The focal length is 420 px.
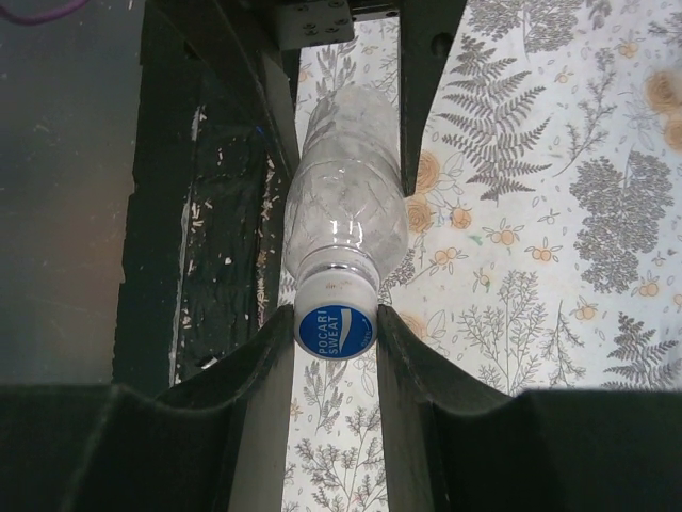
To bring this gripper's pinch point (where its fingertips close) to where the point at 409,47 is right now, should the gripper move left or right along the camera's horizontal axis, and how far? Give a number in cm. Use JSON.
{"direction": "right", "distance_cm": 2.7}

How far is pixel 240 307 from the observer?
372 millimetres

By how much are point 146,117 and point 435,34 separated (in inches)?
12.69

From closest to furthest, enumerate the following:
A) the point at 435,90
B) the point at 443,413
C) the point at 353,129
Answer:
the point at 443,413
the point at 435,90
the point at 353,129

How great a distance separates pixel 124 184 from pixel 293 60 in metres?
0.193

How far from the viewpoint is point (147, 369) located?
36.4 cm

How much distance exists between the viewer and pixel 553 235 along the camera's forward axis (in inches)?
14.40

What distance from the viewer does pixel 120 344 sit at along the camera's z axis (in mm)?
366

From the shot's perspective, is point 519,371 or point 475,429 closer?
point 475,429

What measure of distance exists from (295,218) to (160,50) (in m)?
0.321

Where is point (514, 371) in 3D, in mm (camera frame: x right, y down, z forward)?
(148, 95, 356)

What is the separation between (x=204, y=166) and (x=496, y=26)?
30.0cm

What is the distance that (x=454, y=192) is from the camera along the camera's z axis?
1.218 ft

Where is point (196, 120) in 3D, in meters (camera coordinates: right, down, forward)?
(-0.133, -0.129, 0.383)

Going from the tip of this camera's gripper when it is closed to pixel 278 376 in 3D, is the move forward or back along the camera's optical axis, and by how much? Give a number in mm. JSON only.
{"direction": "back", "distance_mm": 64}

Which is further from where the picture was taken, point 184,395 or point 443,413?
point 184,395

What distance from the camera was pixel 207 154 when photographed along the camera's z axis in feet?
1.255

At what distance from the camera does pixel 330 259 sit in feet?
0.497

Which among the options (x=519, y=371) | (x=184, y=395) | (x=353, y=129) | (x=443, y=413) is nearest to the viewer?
(x=443, y=413)

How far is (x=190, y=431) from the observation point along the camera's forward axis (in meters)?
0.045

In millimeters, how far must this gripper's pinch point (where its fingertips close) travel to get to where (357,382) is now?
227

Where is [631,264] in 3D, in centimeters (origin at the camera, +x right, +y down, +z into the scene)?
(25.3, 0.3, 36.2)

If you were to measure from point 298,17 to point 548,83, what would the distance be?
293 millimetres

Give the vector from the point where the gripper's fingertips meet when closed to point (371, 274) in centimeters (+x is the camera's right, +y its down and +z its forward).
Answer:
(1.2, -1.4, 0.6)

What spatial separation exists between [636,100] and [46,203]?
0.546 metres

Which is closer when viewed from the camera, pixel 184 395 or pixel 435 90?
pixel 184 395

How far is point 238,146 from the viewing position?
385 millimetres
